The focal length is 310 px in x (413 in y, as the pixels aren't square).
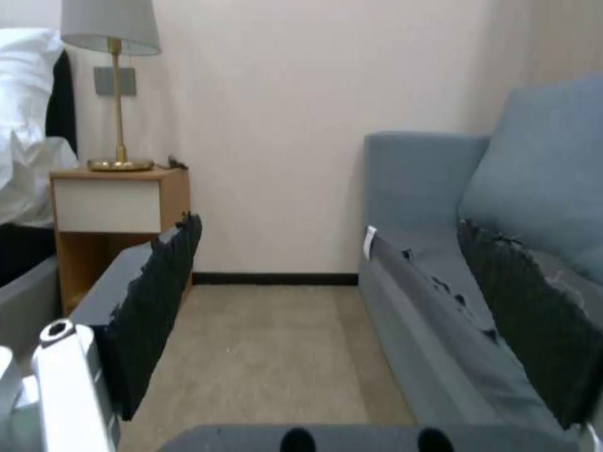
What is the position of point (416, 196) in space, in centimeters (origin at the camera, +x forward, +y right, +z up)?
(131.5, 49.2, 9.6)

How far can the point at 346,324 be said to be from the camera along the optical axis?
123.1 centimetres

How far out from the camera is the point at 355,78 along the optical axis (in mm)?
1413

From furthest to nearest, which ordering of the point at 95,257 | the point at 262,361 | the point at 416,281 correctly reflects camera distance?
the point at 95,257
the point at 262,361
the point at 416,281

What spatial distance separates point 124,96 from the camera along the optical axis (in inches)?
54.16

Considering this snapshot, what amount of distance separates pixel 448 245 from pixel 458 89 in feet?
2.52

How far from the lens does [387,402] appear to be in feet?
2.85

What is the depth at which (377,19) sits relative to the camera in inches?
54.23

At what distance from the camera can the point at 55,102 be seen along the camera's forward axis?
1282 millimetres

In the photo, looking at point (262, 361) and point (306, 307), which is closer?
point (262, 361)

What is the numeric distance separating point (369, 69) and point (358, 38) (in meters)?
0.11

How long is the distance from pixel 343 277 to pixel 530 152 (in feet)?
2.81

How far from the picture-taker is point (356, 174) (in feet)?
4.83

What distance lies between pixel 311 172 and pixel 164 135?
0.69m

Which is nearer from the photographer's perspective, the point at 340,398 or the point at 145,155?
the point at 340,398

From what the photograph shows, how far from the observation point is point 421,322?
713mm

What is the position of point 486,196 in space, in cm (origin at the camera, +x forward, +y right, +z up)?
(111.6, 67.8, 8.2)

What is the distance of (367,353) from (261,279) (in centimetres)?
63.9

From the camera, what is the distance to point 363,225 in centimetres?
143.2

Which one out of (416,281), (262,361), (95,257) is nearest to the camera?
(416,281)

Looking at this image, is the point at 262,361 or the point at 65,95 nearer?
the point at 262,361

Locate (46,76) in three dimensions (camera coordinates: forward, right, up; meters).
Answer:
(1.227, -1.032, 0.454)

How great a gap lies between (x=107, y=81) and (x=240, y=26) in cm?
62.3
